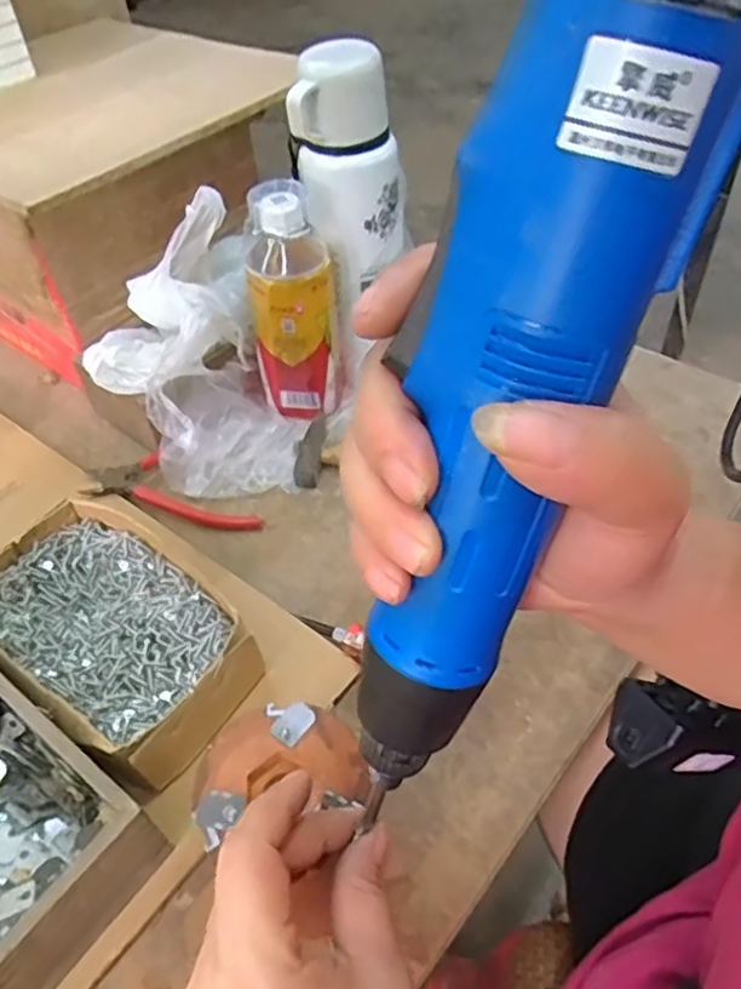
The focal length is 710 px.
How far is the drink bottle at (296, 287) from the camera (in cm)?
56.9
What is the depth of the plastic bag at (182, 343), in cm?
57.2
